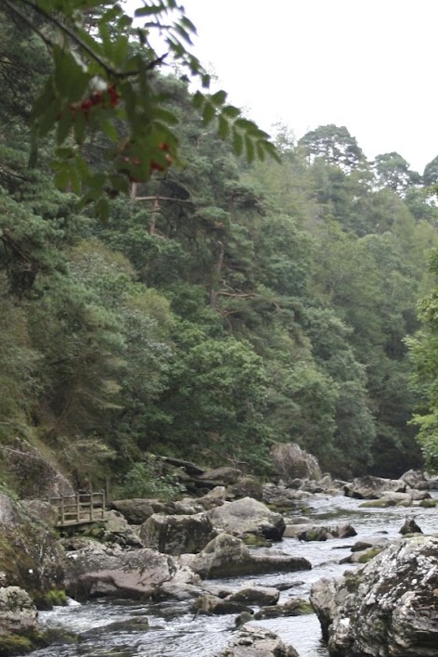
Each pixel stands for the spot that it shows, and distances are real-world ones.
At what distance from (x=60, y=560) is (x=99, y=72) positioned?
17.6 metres

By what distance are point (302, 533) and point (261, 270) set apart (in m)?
31.7

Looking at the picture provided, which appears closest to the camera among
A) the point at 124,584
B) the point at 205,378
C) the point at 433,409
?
the point at 124,584

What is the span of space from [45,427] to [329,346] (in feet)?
111

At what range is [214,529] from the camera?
2527 cm

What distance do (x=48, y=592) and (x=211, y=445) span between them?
24169mm

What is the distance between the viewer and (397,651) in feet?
36.3

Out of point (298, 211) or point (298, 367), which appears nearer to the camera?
point (298, 367)

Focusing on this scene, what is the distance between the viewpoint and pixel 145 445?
38.5 meters

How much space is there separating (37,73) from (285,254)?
138 ft

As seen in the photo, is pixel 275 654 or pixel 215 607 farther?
pixel 215 607

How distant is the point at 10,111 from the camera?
22.9 m

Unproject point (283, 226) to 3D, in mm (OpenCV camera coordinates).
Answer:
(3849, -5932, 60935)

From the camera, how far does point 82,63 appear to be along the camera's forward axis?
6.55 feet

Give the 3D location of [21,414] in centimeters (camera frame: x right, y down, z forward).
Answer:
(-519, 230, 2743)

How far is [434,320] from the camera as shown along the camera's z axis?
26261mm

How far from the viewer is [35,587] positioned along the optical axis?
1714cm

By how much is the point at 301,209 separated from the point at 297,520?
47561 millimetres

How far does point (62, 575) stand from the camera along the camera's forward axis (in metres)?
18.4

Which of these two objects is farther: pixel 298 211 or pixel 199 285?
pixel 298 211

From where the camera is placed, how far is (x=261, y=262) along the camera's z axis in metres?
57.9

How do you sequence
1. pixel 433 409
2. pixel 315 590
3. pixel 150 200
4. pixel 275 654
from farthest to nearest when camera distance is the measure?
pixel 150 200 → pixel 433 409 → pixel 315 590 → pixel 275 654

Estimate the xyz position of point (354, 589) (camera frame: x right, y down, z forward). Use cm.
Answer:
(169, 326, 1243)
